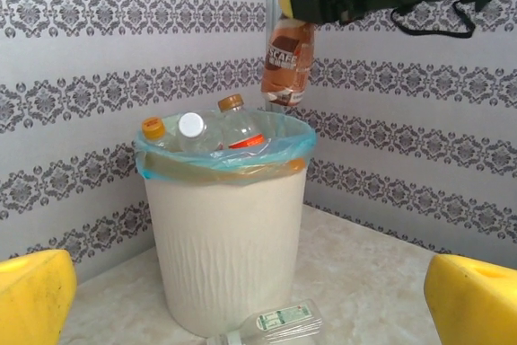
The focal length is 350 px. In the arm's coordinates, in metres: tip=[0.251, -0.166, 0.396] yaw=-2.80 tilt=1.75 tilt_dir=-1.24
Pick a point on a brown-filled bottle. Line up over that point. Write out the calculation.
Brown-filled bottle: pixel (289, 61)
Where the gripper would land: below the image
Gap right in the image: about 0.048 m
Gap up in the image: about 0.340 m
Image right, in the arm's axes = (cos(yaw), sin(yaw)) = (cos(-2.80), sin(-2.80)) = (-0.942, -0.335)
Image up, in the arm's axes = (-sin(yaw), cos(yaw)) = (0.335, -0.942)
Move = gap right * image right + gap up * image up = 0.048 * (-0.942, -0.335) + 0.340 * (0.335, -0.942) = (0.069, -0.336) m
New position = tip + move = (0.251, -0.166) + (0.069, -0.336) = (0.320, -0.502) m
Distance to move = sqrt(0.069^2 + (-0.336)^2) = 0.343 m
Already lined up (within 0.02 m)? 0.343 >= 0.02, so no
